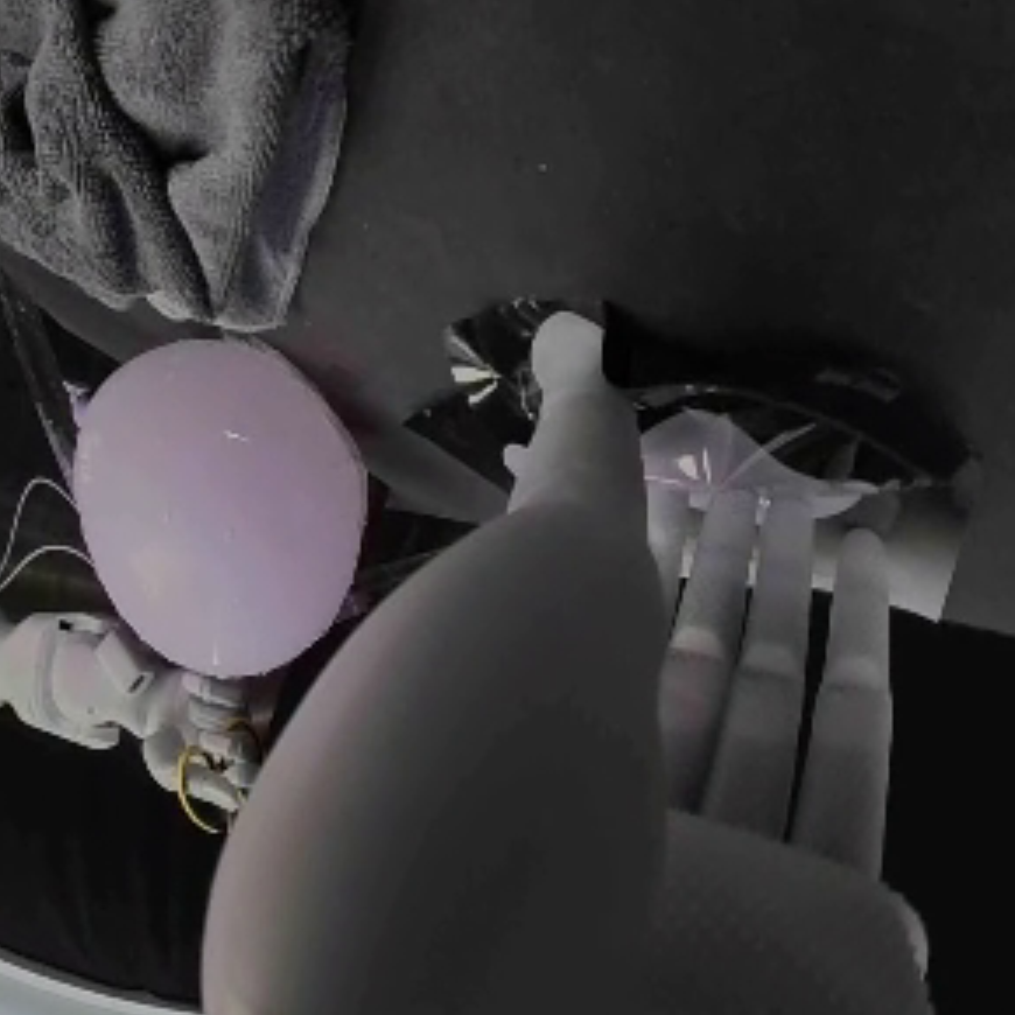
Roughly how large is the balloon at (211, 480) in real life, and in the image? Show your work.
Real size: about 16.2 cm
Endpoints: (148, 353), (298, 654)
Apparent size = sqrt((298 - 148)^2 + (654 - 353)^2) = 336 px
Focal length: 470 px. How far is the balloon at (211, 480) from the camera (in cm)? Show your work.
Depth = focal length * real size / apparent size = 470 * 16.2 / 336 = 22.7 cm
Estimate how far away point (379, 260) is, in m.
0.138
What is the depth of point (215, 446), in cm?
21.2
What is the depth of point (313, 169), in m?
0.101
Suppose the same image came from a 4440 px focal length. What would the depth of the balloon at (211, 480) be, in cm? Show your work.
Depth = focal length * real size / apparent size = 4440 * 16.2 / 336 = 214.1 cm
